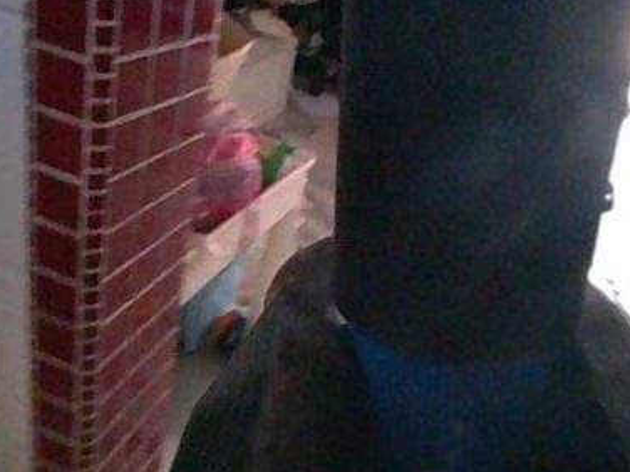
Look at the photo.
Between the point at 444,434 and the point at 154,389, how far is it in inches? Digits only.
30.5
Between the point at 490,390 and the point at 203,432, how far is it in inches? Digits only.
1.1
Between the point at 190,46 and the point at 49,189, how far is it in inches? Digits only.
6.6
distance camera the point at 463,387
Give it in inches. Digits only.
2.6
